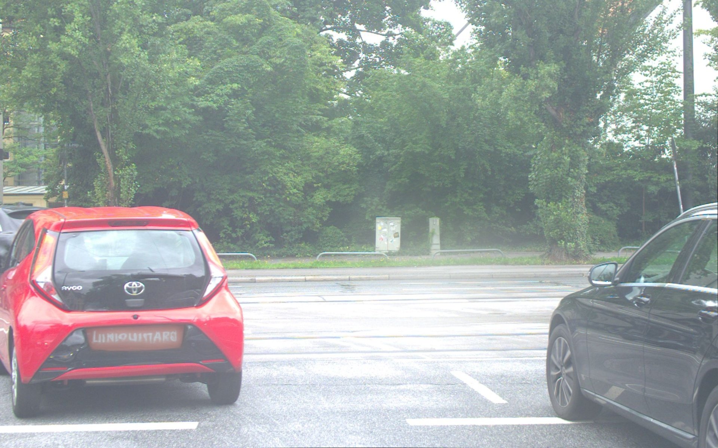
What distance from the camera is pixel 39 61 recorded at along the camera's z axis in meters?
30.0

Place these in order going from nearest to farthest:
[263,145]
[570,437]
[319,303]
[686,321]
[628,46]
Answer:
[686,321] → [570,437] → [319,303] → [628,46] → [263,145]

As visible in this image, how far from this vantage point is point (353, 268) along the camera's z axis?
30543 millimetres

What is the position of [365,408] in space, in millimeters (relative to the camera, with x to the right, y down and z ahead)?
(61, 1362, 9285)

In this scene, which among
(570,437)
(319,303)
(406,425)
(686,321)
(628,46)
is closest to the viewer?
(686,321)

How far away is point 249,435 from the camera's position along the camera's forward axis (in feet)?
27.6

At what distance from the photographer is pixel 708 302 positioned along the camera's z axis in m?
6.43

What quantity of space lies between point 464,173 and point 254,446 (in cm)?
3024

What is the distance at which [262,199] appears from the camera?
132 feet

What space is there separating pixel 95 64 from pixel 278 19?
10.1 metres

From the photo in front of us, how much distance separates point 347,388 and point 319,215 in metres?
27.8

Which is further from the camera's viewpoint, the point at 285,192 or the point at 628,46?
the point at 285,192

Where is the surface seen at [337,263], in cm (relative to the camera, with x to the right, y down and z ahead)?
(-46, 107, 3163)

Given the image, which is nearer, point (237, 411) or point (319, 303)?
point (237, 411)

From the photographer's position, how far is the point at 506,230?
128ft

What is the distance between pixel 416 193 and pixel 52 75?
13402 millimetres

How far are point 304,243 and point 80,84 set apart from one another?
9.77m

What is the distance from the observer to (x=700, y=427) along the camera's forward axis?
6.26 meters

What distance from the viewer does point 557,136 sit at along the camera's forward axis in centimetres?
3804

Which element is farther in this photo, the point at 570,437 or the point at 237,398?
the point at 237,398

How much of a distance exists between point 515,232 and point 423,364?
2954 cm

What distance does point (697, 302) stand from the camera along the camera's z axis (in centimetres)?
649

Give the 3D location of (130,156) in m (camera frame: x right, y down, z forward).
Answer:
(-5.63, -1.56, 31.89)
